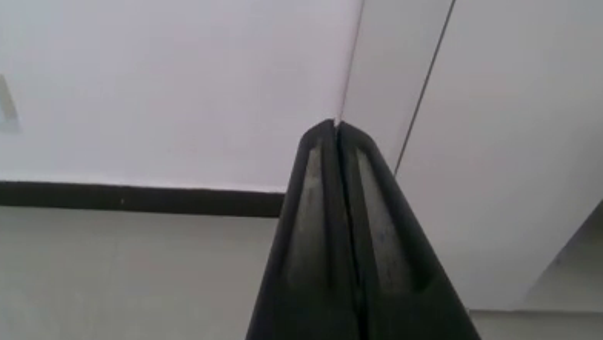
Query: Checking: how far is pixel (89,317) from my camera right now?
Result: 85.9 centimeters
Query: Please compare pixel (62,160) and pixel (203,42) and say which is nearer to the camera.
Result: pixel (203,42)
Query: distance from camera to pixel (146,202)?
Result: 97.9 centimeters
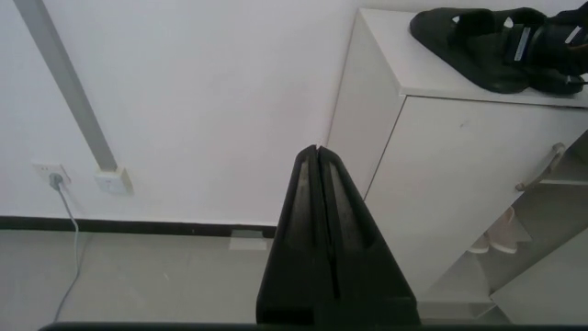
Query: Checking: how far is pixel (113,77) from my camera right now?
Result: 64.9 centimeters
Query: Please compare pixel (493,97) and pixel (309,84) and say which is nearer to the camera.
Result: pixel (493,97)
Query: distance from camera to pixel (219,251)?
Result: 103.6 centimeters
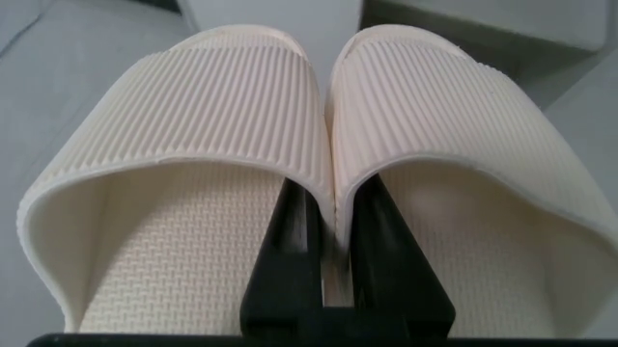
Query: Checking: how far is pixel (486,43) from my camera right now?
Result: 39.3 centimeters
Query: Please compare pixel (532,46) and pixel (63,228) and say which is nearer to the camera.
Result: pixel (63,228)
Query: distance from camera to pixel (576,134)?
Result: 35.5 centimeters
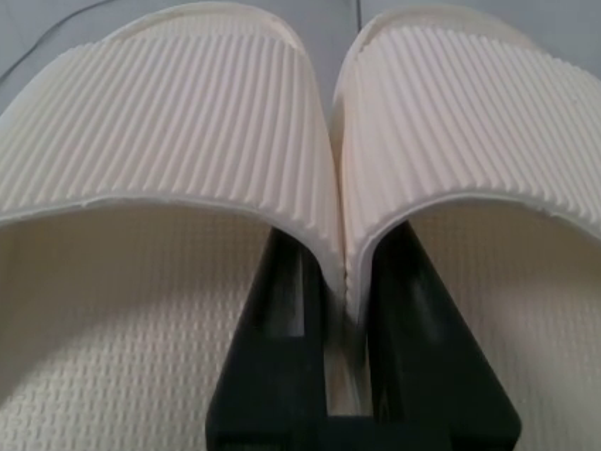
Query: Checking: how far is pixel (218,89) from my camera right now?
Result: 12.4 centimeters
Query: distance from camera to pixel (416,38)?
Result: 15.2 centimeters
